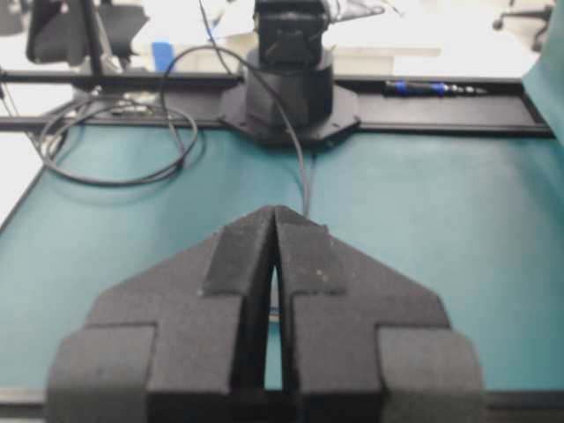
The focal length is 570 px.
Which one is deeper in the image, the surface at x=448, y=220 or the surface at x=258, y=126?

The surface at x=258, y=126

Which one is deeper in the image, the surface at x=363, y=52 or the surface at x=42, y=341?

The surface at x=363, y=52

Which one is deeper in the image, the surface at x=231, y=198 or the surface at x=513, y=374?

The surface at x=231, y=198

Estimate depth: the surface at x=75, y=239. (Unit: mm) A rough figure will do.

669 mm

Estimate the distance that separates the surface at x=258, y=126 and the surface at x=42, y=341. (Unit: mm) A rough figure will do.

469 mm

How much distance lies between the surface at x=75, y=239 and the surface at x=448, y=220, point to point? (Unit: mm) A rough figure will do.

450 mm

